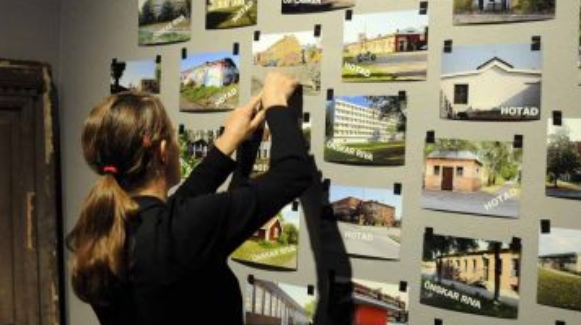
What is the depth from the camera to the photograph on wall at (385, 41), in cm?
145.4
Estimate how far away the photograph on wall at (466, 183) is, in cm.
135.0
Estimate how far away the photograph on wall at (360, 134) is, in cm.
147.9
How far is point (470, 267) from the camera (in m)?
1.357
